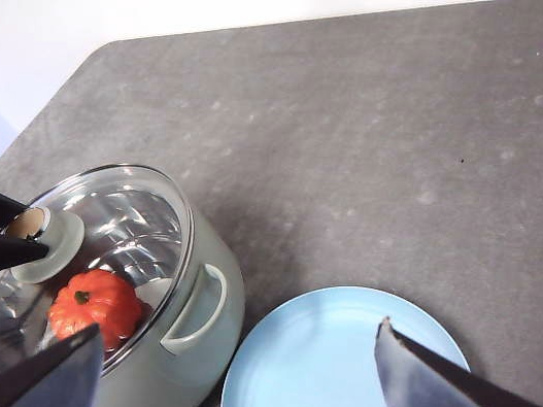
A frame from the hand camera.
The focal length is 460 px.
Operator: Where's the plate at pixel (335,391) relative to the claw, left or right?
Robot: Right
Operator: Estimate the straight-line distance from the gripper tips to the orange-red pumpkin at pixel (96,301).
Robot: 30.6 centimeters
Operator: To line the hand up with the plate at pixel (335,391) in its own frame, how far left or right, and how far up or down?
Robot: 8.0 centimeters right and 18.3 centimeters down
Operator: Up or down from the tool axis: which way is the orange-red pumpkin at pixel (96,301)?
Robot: Down
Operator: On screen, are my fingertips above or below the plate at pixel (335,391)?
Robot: Above
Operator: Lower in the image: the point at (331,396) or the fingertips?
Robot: The point at (331,396)
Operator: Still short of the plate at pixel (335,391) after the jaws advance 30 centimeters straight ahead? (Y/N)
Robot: N
